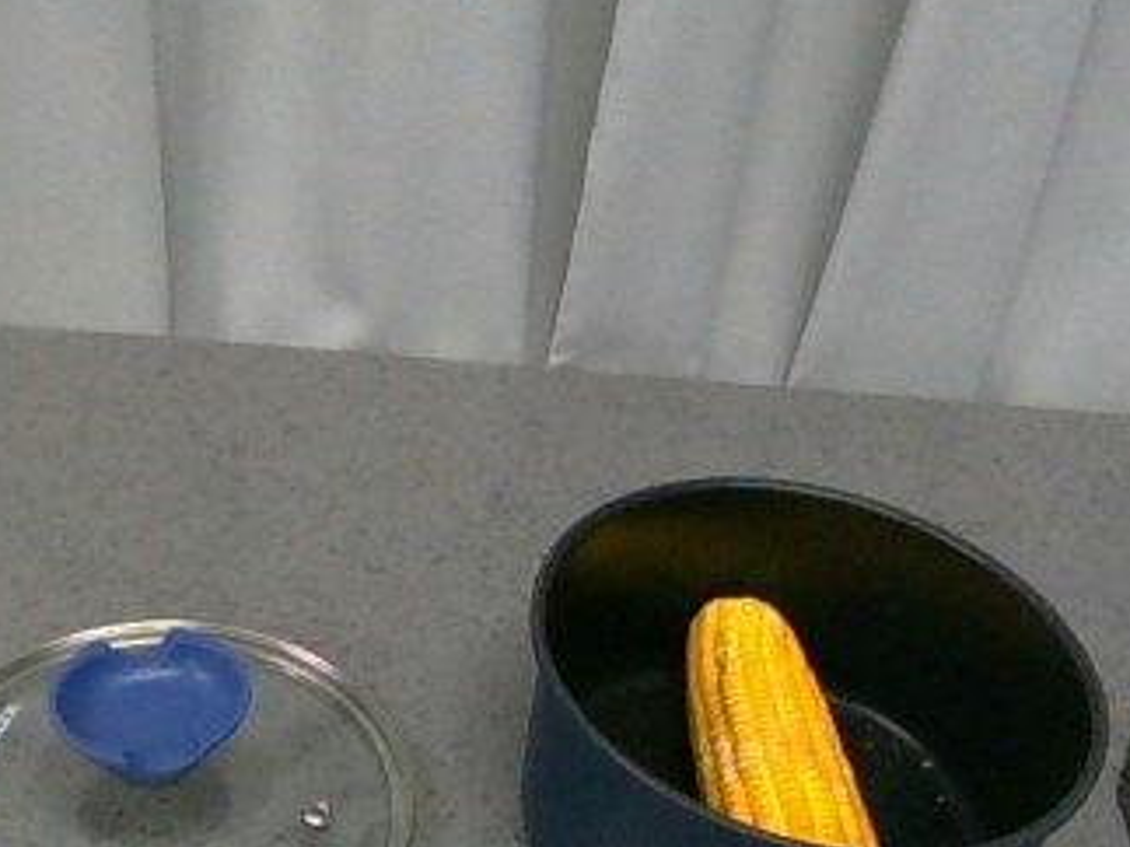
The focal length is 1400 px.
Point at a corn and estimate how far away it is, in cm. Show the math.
Position in the image: (764, 736)
Edges: (697, 762), (828, 713)
Apparent size = √((828 - 697)² + (762 - 713)²) = 140 px
Physical size ≈ 4.4 cm
Distance = focal length · physical size / apparent size = 1400 · 4.4 / 140 = 44.0 cm
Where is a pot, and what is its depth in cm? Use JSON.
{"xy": [967, 694], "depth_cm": 47.3}
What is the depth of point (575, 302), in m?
0.70
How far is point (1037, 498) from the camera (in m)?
0.66
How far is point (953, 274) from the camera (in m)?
0.68
